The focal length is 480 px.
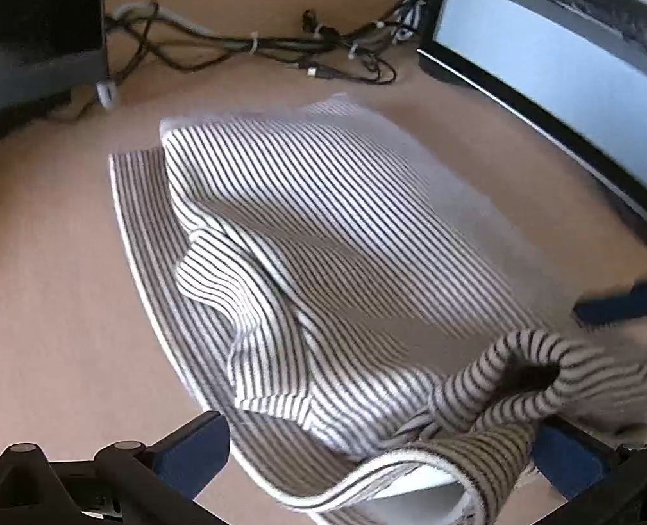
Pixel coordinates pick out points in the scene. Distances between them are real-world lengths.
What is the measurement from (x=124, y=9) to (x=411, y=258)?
33.9 cm

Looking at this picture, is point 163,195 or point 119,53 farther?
point 119,53

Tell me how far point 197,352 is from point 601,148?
1.214 feet

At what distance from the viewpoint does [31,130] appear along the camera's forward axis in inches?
14.08

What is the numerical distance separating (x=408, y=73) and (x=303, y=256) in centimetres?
37.4

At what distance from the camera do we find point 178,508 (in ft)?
0.240

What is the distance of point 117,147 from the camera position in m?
0.348

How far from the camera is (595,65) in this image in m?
0.350

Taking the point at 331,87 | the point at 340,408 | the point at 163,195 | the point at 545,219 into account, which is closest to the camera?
the point at 340,408

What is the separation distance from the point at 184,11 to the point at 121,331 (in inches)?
13.95

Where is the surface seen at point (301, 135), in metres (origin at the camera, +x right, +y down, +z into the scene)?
(-0.015, -0.078, 0.287)

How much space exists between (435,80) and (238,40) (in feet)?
0.737

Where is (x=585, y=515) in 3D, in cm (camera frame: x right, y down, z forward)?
(4.2, 4.1, 6.1)

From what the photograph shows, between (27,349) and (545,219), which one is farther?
(545,219)

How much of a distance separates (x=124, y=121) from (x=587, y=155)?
410 mm

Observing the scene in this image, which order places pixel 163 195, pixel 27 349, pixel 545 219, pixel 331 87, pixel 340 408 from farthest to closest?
pixel 331 87
pixel 545 219
pixel 163 195
pixel 27 349
pixel 340 408

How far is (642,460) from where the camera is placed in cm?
7.4

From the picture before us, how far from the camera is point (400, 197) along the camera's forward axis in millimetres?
267

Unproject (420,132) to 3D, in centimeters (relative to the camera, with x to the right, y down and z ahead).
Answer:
(8.5, -11.9, 41.6)

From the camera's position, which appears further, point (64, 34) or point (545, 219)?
point (545, 219)

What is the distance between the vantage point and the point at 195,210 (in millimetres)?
242

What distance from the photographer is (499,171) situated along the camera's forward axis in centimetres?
38.5

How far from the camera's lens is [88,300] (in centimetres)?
24.1
